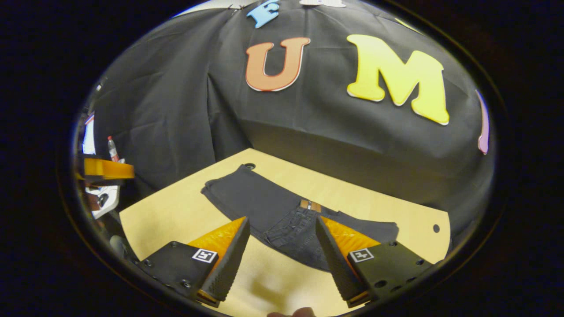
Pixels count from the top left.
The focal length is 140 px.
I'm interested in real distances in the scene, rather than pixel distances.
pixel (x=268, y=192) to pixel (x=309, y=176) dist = 19.2 centimetres.
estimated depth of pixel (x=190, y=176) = 48.9 centimetres.
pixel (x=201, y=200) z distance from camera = 38.1 centimetres.
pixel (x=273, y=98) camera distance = 54.4 centimetres.
